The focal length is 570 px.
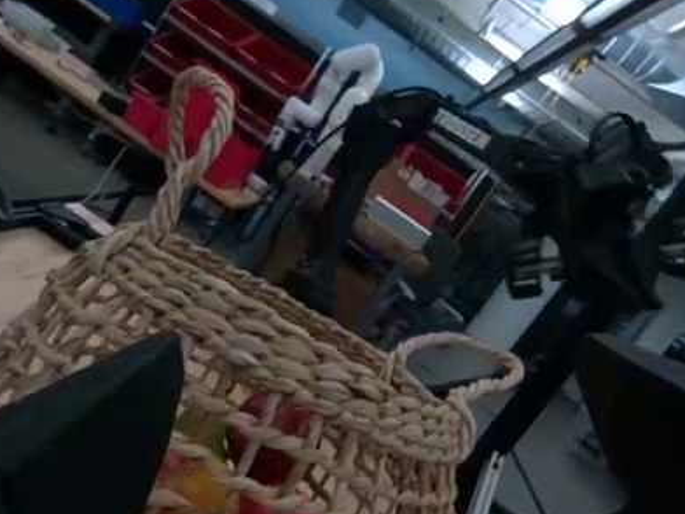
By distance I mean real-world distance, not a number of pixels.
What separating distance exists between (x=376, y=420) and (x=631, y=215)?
1.334 feet

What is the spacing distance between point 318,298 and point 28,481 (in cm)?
72.1

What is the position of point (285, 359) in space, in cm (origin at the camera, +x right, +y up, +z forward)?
(-2.6, -4.7, 26.0)

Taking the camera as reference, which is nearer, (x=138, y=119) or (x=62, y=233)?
(x=62, y=233)

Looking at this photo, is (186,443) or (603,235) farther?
(603,235)

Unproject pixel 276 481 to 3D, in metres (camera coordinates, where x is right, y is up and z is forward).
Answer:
(-0.029, -0.099, 0.247)

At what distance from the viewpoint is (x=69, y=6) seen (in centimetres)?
425.0

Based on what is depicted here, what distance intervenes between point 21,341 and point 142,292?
0.07 m

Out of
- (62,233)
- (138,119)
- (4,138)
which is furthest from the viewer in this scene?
(4,138)

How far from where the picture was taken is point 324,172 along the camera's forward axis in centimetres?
261.8

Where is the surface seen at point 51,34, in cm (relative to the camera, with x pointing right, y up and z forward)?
(-136.8, 104.6, 265.1)

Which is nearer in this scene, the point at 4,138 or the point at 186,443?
the point at 186,443

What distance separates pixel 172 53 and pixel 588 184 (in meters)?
4.37

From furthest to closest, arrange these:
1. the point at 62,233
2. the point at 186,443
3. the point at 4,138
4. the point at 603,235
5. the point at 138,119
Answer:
1. the point at 4,138
2. the point at 138,119
3. the point at 62,233
4. the point at 603,235
5. the point at 186,443

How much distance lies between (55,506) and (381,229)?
257.6 cm

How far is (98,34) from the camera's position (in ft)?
14.08

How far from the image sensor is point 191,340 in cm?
25.8

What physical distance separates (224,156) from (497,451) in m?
1.95

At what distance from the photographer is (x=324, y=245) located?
80.9 centimetres

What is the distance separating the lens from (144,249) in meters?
0.31

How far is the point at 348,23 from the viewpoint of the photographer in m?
4.90

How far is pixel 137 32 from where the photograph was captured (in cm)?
432.0

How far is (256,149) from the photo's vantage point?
8.681 feet
